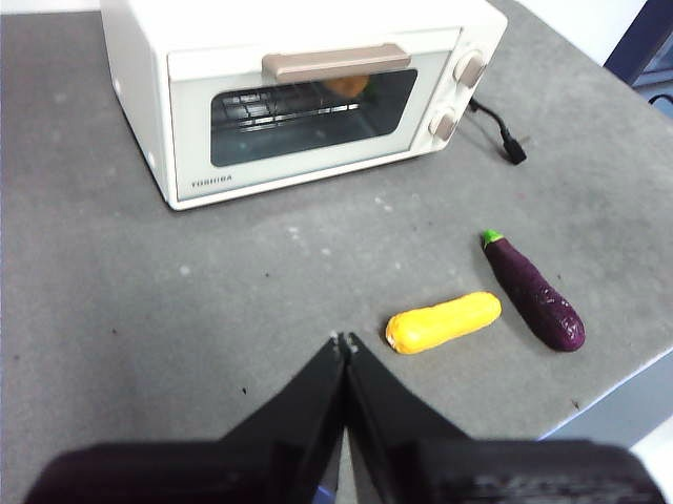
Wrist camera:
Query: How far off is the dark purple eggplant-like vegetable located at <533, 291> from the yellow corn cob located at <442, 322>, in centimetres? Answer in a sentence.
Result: The direct distance between the yellow corn cob located at <442, 322> and the dark purple eggplant-like vegetable located at <533, 291> works out to 12.8 cm.
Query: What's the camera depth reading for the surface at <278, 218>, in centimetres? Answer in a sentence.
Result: The photo places the surface at <278, 218> at a depth of 53.7 cm.
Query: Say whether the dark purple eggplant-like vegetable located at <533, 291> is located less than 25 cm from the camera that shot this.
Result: no
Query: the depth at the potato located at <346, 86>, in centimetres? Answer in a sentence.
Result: Relative to the camera, the potato located at <346, 86> sits at a depth of 46.8 cm.
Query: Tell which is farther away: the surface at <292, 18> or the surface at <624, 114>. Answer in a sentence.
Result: Of the surface at <292, 18> and the surface at <624, 114>, the one with the larger depth is the surface at <624, 114>.
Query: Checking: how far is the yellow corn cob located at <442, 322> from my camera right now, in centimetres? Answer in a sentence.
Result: The camera sees the yellow corn cob located at <442, 322> at a depth of 45.2 cm.
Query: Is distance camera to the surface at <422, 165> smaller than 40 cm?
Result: no
